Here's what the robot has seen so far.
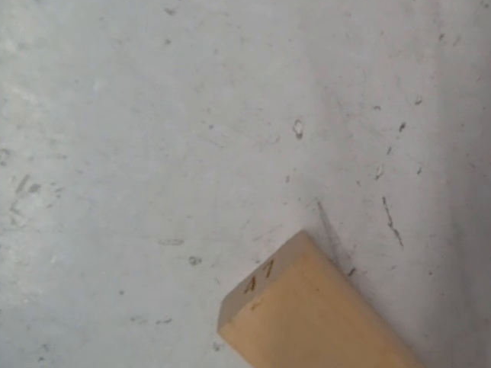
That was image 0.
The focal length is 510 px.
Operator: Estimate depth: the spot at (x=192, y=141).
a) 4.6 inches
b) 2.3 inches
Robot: a
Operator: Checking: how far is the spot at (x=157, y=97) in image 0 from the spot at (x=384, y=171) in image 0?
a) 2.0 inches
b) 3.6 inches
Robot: a
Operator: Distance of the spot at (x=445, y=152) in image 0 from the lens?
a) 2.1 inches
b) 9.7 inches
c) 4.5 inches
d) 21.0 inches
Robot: c
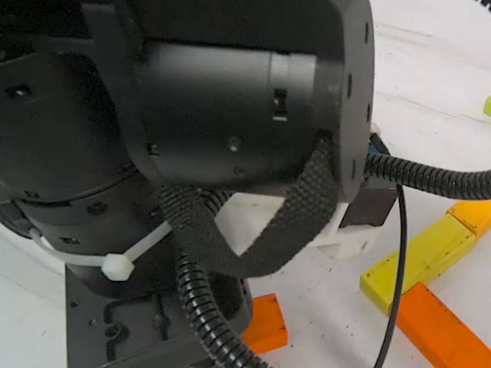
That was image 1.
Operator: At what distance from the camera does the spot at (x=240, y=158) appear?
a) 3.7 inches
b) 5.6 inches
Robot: b
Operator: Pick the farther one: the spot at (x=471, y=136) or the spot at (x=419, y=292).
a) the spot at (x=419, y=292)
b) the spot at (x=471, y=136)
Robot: b
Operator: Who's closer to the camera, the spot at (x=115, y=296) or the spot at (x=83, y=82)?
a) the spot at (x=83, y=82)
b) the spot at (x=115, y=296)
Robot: a
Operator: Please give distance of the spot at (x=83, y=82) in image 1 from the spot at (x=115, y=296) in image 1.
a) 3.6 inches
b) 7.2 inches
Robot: a
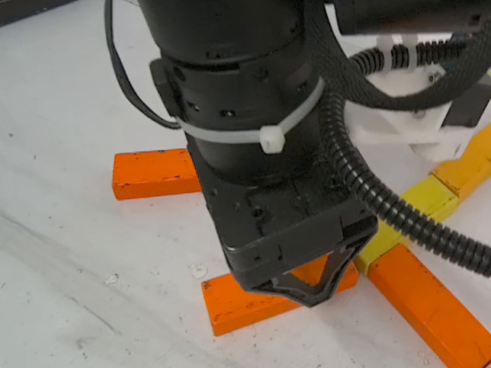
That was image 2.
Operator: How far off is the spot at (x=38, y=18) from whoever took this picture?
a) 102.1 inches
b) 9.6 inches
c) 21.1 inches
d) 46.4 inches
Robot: c
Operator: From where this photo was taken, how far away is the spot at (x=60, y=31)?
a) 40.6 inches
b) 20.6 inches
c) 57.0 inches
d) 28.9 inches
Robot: b
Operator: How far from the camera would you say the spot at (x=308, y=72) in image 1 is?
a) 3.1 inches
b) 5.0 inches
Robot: b
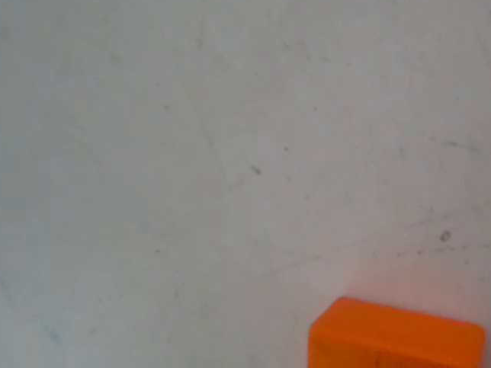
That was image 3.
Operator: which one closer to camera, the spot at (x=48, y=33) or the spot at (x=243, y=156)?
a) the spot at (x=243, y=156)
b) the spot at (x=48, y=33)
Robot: a
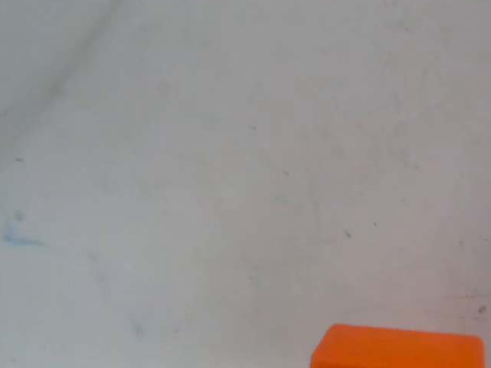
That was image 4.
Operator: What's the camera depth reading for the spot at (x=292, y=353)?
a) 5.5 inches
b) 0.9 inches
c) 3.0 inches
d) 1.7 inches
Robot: a
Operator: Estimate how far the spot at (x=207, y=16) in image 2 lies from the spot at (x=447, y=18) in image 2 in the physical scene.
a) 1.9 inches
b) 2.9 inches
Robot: b
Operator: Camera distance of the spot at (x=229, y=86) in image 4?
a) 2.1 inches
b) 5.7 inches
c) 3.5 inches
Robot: b
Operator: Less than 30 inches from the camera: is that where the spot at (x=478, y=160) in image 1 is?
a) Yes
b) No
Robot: a
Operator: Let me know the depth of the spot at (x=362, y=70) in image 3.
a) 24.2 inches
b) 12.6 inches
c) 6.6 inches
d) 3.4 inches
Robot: d
